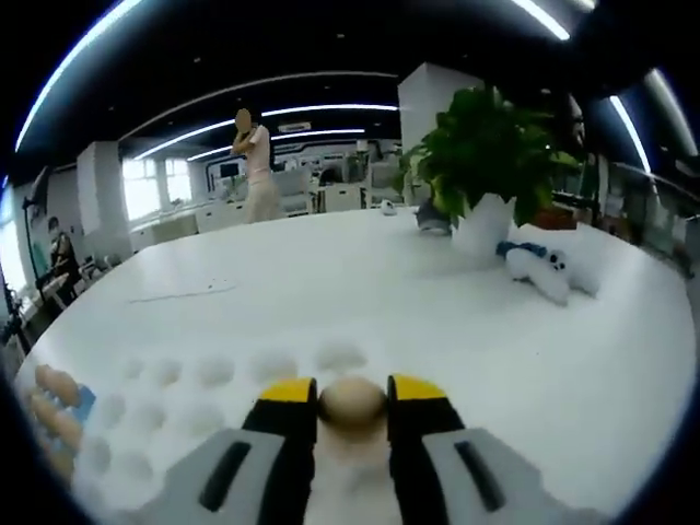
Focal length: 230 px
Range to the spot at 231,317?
The spot at 231,317 sits about 27.6 centimeters away.
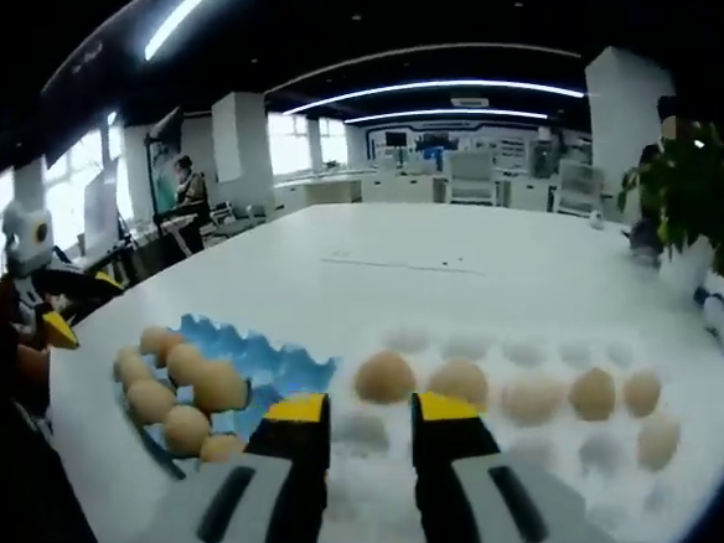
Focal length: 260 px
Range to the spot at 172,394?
The spot at 172,394 sits about 15.0 centimeters away.
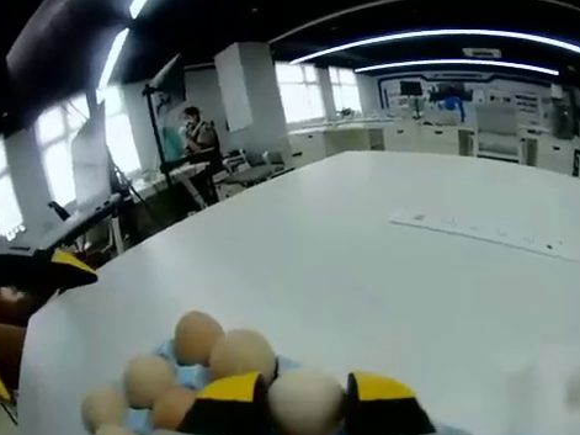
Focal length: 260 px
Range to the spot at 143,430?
The spot at 143,430 sits about 9.1 centimeters away.
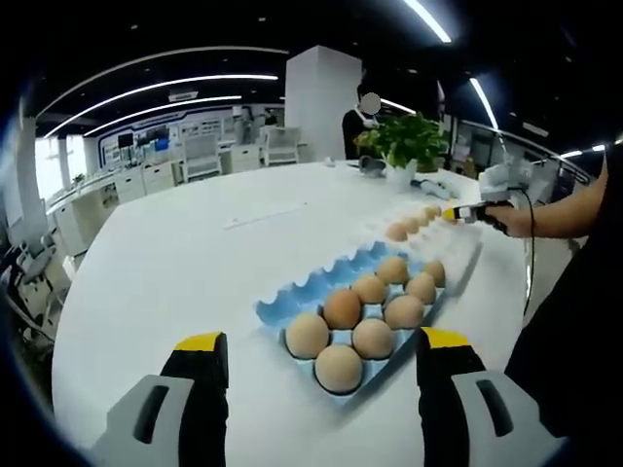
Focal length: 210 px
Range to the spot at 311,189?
The spot at 311,189 sits about 71.8 centimeters away.
